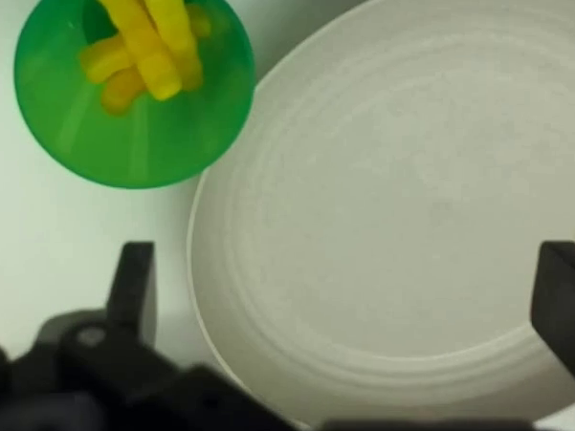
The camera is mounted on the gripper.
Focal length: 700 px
Q1. If you stretched a string from the green cup near [137, 154] straight to the plate near [441, 164], how long would it be?
A1. 15.1cm.

Q2. The green cup near [137, 154] vs the surface at [476, 30]: is the first one farther from the camera?
A2. No.

Q3. Let me know the depth of the plate near [441, 164].
A3. 33.8cm.

Q4. So which is further, the surface at [427, 96] or the surface at [215, 405]?
A4. The surface at [427, 96].

Q5. The surface at [465, 73] closer than 20cm to the lens?
A5. No.

Q6. What's the depth of the surface at [27, 93] in this frame?
A6. 21.9cm.

